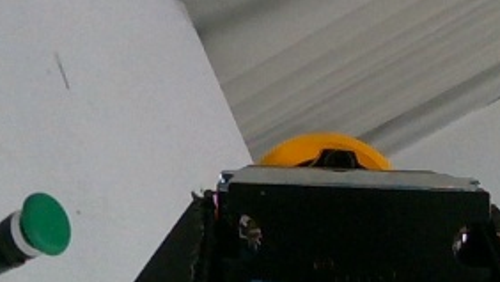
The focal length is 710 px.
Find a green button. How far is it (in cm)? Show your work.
Pixel: (45, 224)
Opposite edges: (45, 194), (45, 252)
Size in the image = 252 − 194 = 58 px
Real size ≈ 3.4 cm
Distance from the camera = focal length × real size ÷ size in the image = 710 × 3.4 ÷ 58 = 41.6 cm
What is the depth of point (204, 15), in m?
1.038
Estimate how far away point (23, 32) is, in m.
0.622
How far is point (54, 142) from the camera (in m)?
0.584
